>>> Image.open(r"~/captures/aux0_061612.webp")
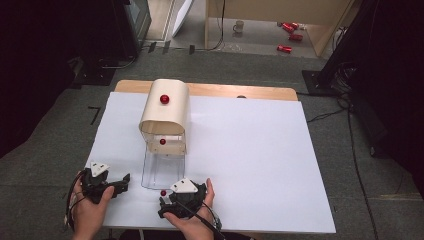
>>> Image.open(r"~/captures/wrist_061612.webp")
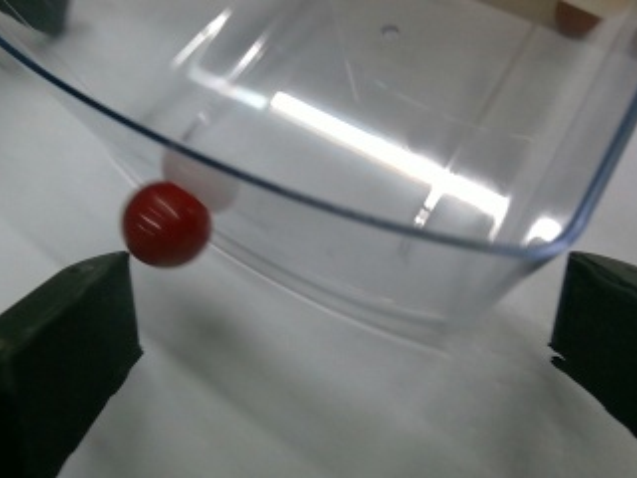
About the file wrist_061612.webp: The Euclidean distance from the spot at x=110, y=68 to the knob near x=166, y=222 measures 10.9 cm.
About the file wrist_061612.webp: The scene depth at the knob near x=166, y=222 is 8.2 cm.
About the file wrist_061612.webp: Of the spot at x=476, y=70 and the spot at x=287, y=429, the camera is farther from the spot at x=476, y=70.
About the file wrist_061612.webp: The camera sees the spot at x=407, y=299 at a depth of 11.2 cm.
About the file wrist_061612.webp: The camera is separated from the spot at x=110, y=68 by 15.9 cm.
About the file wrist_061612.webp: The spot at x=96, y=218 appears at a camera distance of 12.9 cm.
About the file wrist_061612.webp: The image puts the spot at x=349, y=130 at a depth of 13.9 cm.
